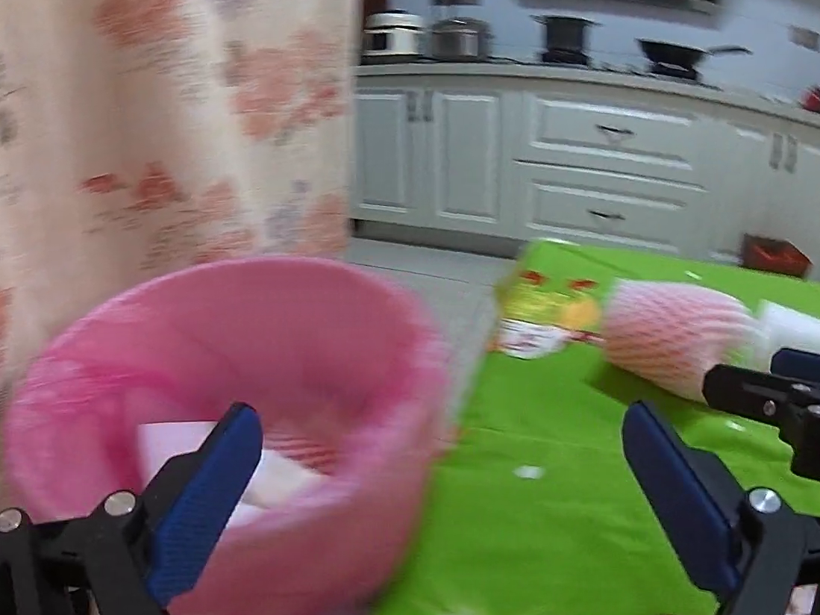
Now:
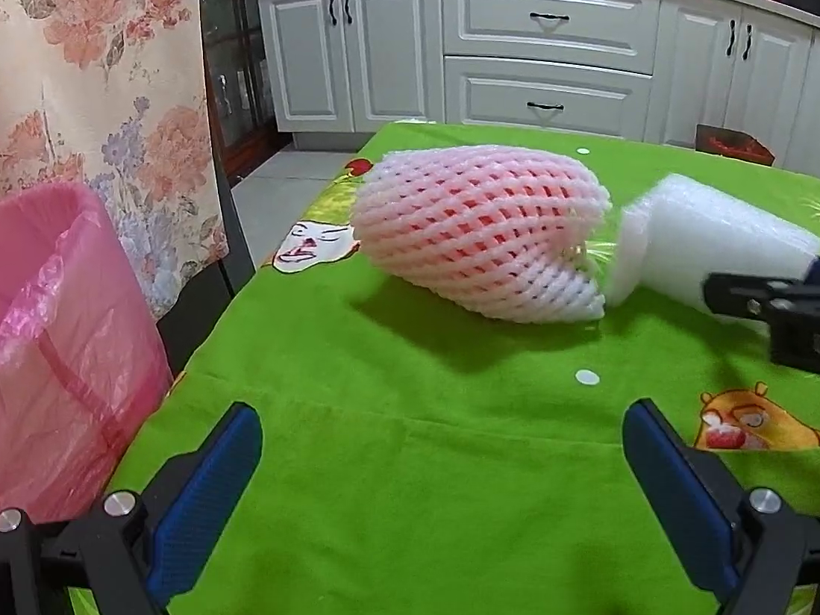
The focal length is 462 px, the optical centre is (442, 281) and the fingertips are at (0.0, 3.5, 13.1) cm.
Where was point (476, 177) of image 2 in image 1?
[685, 306]
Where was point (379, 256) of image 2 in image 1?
[610, 350]
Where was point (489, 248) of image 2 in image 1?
[691, 351]
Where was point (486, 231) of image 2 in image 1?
[690, 341]
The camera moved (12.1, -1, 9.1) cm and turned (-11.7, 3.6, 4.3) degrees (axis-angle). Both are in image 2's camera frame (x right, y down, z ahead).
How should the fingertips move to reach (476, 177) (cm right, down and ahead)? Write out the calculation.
Match in image 1: (685, 306)
Lens distortion: too large to triangulate
Depth by eye ≈ 18.4 cm
Right of the camera = (x - centre x) · depth / focal length = (476 - 442) · 18.4 / 462 = 1.4 cm
Down from the camera = (y - centre y) · depth / focal length = (177 - 281) · 18.4 / 462 = -4.1 cm
Offset = (right, down, depth) - fingertips = (1.4, -4.1, 18.4) - (0.0, 3.5, 13.1) = (1.4, -7.6, 5.3) cm
Is that point where the fingertips would close? no
